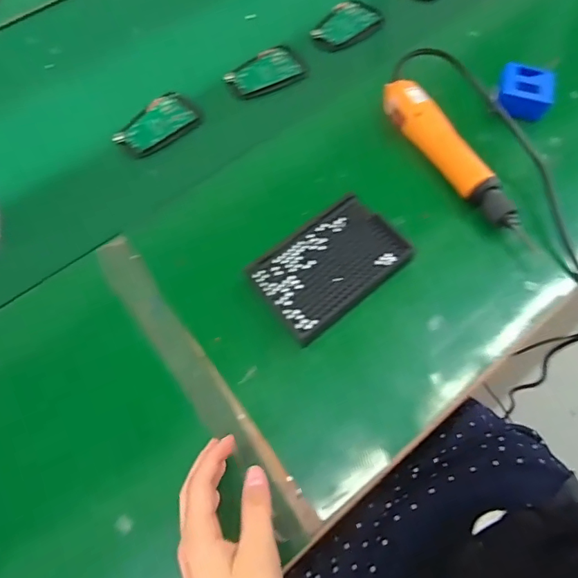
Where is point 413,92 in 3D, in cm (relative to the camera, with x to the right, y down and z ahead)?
(13.6, -21.3, 46.6)

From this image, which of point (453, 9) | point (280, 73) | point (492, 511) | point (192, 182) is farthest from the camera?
point (453, 9)

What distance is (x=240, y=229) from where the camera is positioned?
2.403 ft

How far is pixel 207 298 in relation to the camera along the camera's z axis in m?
0.719

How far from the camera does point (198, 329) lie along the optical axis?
2.313 ft

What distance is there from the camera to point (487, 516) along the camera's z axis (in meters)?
0.396

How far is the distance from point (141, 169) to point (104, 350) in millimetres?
260

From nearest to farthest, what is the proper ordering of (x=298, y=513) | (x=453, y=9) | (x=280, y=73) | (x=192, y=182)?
(x=298, y=513) → (x=280, y=73) → (x=192, y=182) → (x=453, y=9)

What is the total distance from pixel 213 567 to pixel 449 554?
233 millimetres

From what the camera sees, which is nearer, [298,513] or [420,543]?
[298,513]

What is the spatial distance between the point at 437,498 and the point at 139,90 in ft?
2.382

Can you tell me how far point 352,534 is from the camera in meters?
0.494

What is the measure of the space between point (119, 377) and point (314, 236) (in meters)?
0.327

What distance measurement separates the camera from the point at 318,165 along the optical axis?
0.718 metres

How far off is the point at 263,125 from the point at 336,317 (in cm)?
41.5

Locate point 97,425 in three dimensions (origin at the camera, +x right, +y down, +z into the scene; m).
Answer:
(-0.218, 0.156, 0.557)

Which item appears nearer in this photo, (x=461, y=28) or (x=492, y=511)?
(x=492, y=511)

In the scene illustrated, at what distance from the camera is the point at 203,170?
0.697m

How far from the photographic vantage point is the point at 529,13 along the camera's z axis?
696 millimetres

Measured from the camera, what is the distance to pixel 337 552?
0.490m

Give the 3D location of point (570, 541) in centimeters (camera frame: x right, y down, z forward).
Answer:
(22.5, 20.1, 35.0)

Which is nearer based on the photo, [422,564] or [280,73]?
[422,564]

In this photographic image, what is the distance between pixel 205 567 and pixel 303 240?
0.903 feet
